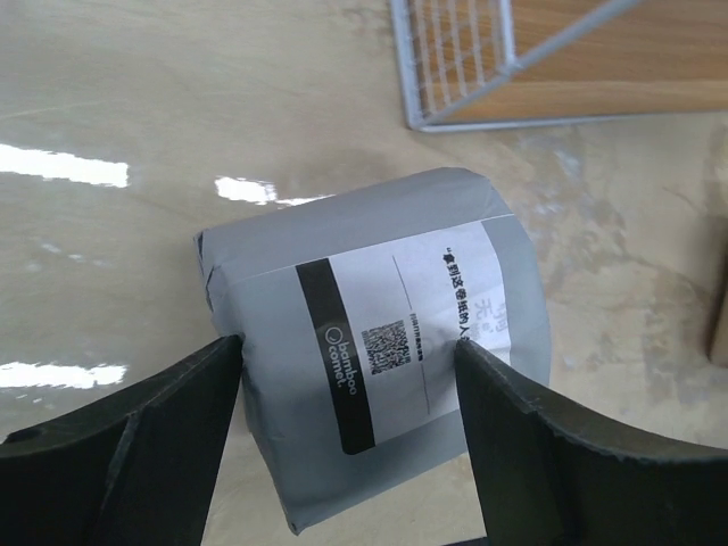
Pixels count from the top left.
| estimated depth of the spot at pixel <395, 148> | 24 cm |
| the spot at pixel <212, 101> camera distance | 20 cm |
| more distant of the spot at pixel <514, 156> / the spot at pixel <299, 56> | the spot at pixel <514, 156> |
| the spot at pixel <209, 43> range from camera | 20 cm |
